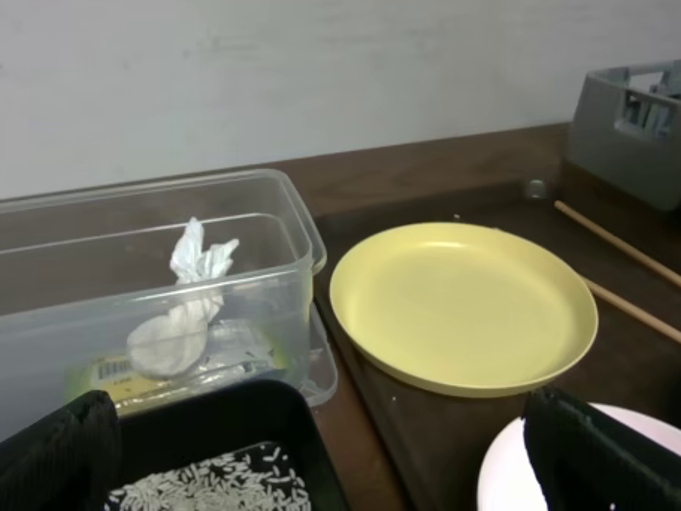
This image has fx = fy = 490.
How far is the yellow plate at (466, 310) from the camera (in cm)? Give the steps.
Real span ≈ 17.9 cm
Edge pixels: (330, 288), (595, 332)
Apparent span = √((595 − 330)² + (332 − 288)²) = 269 px
Depth = focal length × real span / apparent span = 490 × 17.9 / 269 = 32.6 cm
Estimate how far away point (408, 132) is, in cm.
63.9
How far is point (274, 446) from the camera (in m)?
0.269
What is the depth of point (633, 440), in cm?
7.0
